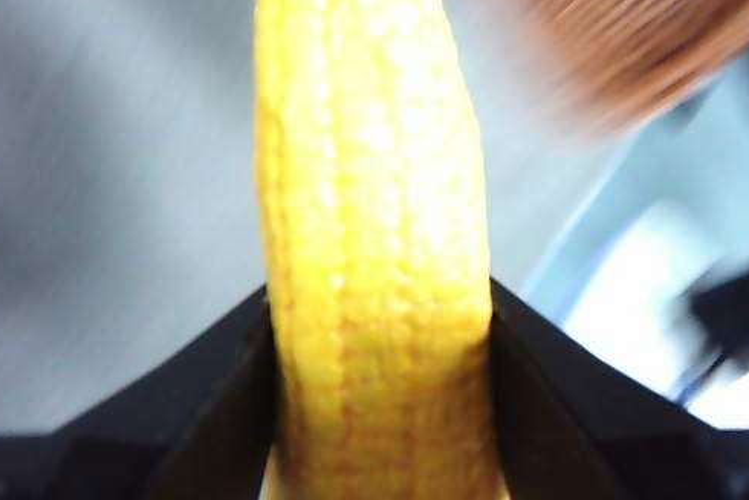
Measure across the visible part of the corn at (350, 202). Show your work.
Real size ≈ 3.4 cm
Opposite edges: (261, 206), (483, 198)
Size in the image = √((483 - 261)² + (206 - 198)²) = 222 px
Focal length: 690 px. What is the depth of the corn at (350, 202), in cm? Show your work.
Distance = focal length · real size / size in the image = 690 · 3.4 / 222 = 10.6 cm
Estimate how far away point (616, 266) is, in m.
0.434
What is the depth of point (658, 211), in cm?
46.9
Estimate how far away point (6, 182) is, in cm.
28.3
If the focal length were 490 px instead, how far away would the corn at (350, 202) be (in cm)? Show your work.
Distance = focal length · real size / size in the image = 490 · 3.4 / 222 = 7.5 cm
